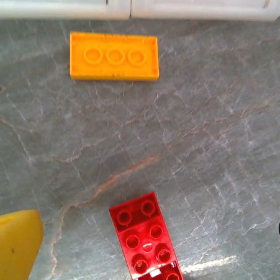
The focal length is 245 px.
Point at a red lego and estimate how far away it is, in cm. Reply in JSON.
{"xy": [147, 237], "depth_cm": 15.7}
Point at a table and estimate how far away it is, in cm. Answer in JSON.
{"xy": [239, 138], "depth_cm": 20.3}
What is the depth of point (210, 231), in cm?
18.7
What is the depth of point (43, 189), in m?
0.167
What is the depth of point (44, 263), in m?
0.160
